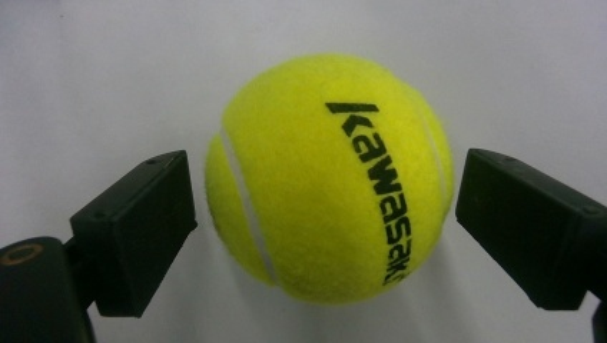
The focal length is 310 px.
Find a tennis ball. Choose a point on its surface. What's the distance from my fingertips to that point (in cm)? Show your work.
Where the fingertips would meet: pixel (327, 189), depth ≈ 11.2 cm
Tennis ball: pixel (329, 173), depth ≈ 5.9 cm
Ahead = object depth − fingertip depth = 5.9 − 11.2 = -5.3 cm
Right of the fingertips ≈ -0.4 cm
Down from the fingertips ≈ -0.6 cm
Straight-line distance = √(ahead² + right² + down²) = √((-5.3)² + (-0.4)² + (-0.6)²) = 5.3 cm
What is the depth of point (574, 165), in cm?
12.5
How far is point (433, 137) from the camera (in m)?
0.062
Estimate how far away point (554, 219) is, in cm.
6.4
